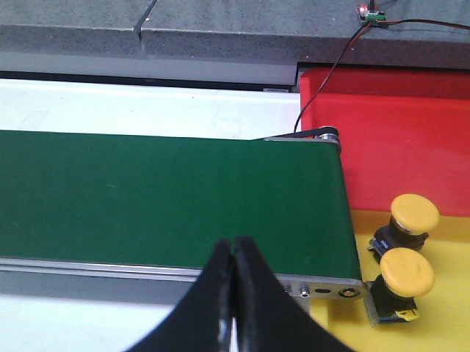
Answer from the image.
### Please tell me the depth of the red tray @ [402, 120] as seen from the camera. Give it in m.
~0.495 meters

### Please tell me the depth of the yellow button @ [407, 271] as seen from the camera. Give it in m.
~0.265 meters

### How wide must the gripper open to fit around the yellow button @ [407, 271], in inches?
~1.4 inches

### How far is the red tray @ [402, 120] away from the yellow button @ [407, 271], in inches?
~11.3 inches

